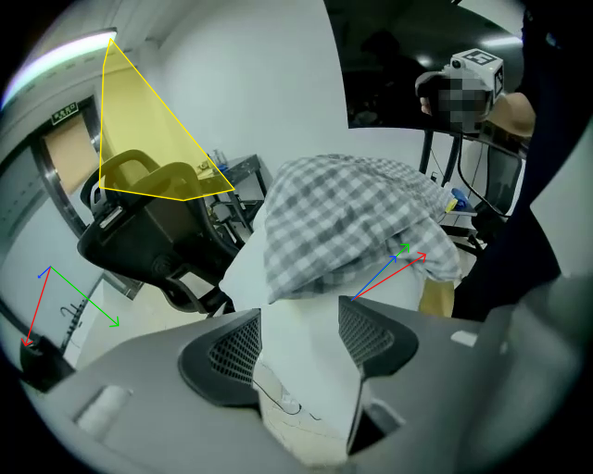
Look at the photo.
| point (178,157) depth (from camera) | 1341 millimetres |
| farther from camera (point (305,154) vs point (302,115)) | point (305,154) |
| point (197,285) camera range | 529 millimetres |
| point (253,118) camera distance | 997 millimetres |
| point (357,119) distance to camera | 509 millimetres |
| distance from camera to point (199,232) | 487 millimetres |
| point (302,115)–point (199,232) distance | 1082 millimetres |
